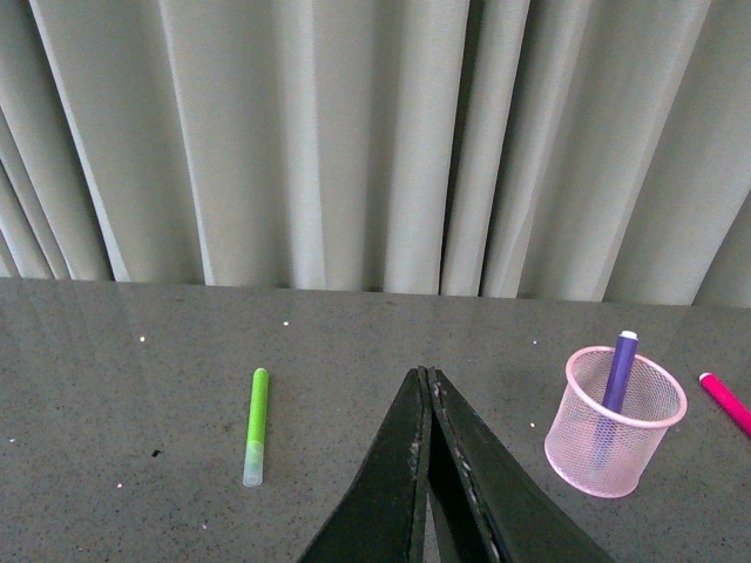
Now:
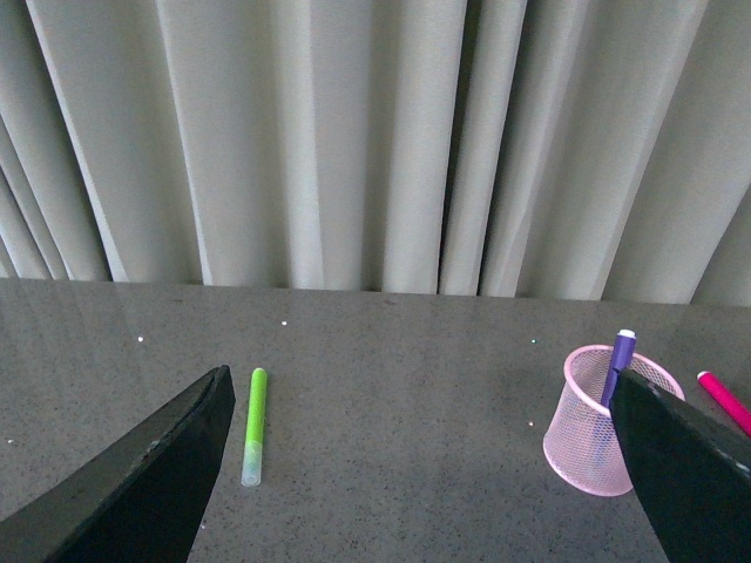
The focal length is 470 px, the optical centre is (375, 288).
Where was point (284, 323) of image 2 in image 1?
[286, 323]
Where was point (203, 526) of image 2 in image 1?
[204, 526]
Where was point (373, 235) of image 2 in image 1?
[375, 235]
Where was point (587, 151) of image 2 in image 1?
[589, 152]
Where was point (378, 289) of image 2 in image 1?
[379, 289]
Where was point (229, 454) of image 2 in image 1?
[230, 454]
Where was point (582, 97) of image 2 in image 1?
[585, 98]
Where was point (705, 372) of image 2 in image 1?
[707, 373]
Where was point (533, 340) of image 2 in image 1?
[534, 341]
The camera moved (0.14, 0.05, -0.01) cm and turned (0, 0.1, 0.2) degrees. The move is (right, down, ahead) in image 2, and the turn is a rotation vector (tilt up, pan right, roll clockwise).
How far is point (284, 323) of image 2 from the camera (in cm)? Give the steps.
Match in image 1: (286, 323)
Lens distortion: small
Corrected for the turn = (286, 323) rotated by (0, -0.1, -0.2) degrees = (285, 323)
Shift in x = 285 - 284 = 1 px, too small to triangulate
Depth ≈ 59.4 cm
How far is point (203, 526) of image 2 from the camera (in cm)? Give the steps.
Match in image 1: (204, 526)
Lens distortion: small
Corrected for the turn = (204, 526) rotated by (0, -0.1, -0.2) degrees = (204, 527)
Shift in x = 204 - 203 = 1 px, too small to triangulate
Depth ≈ 35.8 cm
